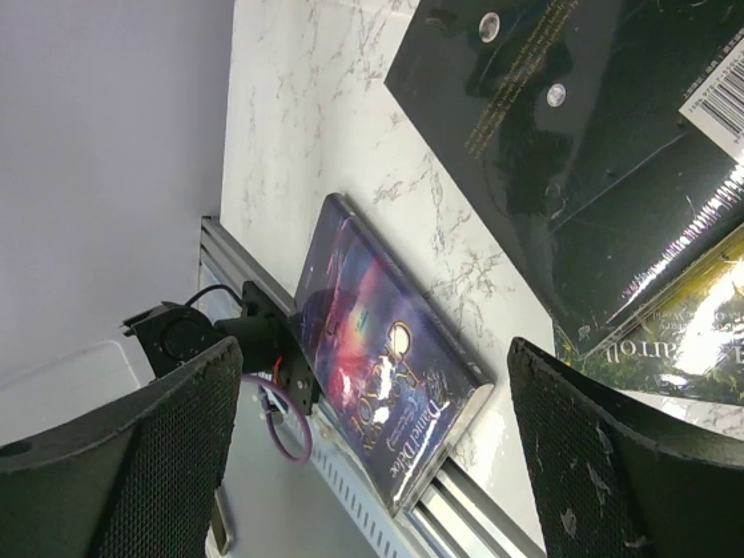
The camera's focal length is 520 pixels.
1. If the black book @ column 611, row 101 must end up exactly halfway across the photo, which way does it travel, left or right?
left
2. If the photo were rotated 360 degrees, which side would the black book end up on, left or right?
right
